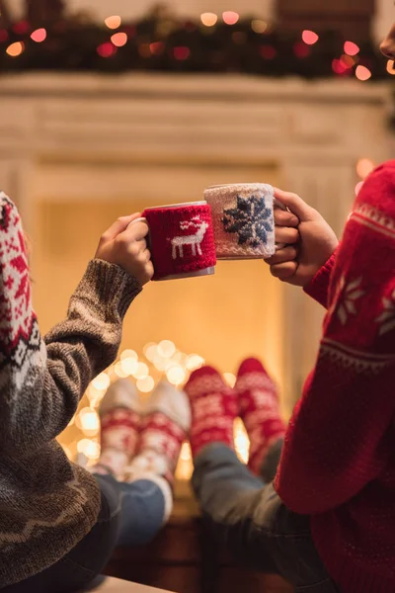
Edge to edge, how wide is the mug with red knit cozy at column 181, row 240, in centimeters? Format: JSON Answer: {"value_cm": 8.3}
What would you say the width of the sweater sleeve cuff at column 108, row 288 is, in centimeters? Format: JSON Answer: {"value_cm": 7.1}
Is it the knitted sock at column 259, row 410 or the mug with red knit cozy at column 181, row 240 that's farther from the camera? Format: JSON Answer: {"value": "knitted sock"}
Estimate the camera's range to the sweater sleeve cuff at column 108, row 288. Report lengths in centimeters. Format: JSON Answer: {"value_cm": 138.1}
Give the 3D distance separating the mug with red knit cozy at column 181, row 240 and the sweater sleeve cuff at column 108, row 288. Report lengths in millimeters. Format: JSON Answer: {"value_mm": 110}
